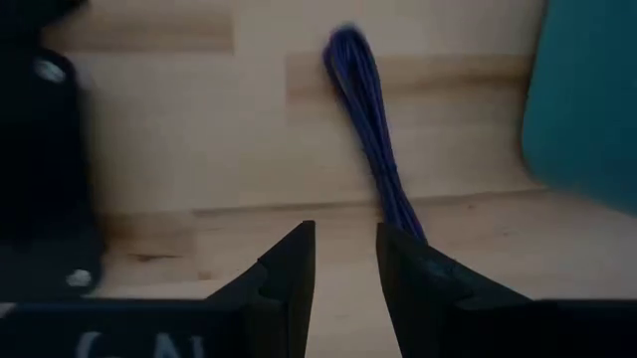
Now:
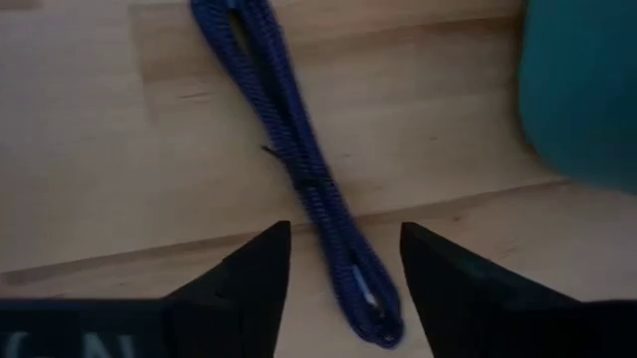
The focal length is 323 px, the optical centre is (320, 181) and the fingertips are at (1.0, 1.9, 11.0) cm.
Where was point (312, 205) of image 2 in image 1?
[386, 187]
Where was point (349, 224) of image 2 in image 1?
[405, 202]
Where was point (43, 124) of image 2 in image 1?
[223, 123]
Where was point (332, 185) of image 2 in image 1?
[398, 177]
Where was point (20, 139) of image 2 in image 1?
[209, 131]
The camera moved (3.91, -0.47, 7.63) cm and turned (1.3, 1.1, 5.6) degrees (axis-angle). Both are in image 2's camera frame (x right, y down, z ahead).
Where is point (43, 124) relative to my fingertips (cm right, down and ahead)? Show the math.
In image 1: (223, 123)
Lens distortion: small
With the camera's turn undone = (223, 123) rotated by (-1.3, -1.1, -5.6) degrees = (212, 140)
Shift in x = 212 - 43 = 169 px
Pixels from centre = 212 - 320 = -108 px
Depth = (focal length × move right - pixels from centre × move ahead) / shift = (323 × 3.91 - (-108) × 7.63) / 169 = (1262.93 - (-824.04)) / 169 = 2086.97 / 169 = 12.3 cm
Right of the camera ≈ -10.7 cm
Down from the camera ≈ -2.2 cm
Offset = (right, down, depth) - fingertips = (-10.7, -2.2, 12.3) - (1.0, 1.9, 11.0) = (-11.7, -4.1, 1.3) cm
Between the fingers? no
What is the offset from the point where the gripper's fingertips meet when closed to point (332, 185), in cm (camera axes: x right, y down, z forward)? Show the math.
In image 1: (398, 177)
Lens distortion: small
With the camera's turn undone = (398, 177) rotated by (-1.3, -1.1, -5.6) degrees = (391, 177)
Shift in x = 391 - 332 = 59 px
Pixels from centre = 391 - 320 = 71 px
Depth = (focal length × move right - pixels from centre × move ahead) / shift = (323 × 3.91 - 71 × 7.63) / 59 = (1262.93 - 541.73) / 59 = 721.2 / 59 = 12.2 cm
Right of the camera = (x - centre x) × depth / focal length = (332 - 320) × 12.2 / 323 = 0.5 cm
Down from the camera = (y - centre y) × depth / focal length = (185 - 181) × 12.2 / 323 = 0.2 cm
Offset = (right, down, depth) - fingertips = (0.5, 0.2, 12.2) - (1.0, 1.9, 11.0) = (-0.5, -1.7, 1.2) cm
Between the fingers? no
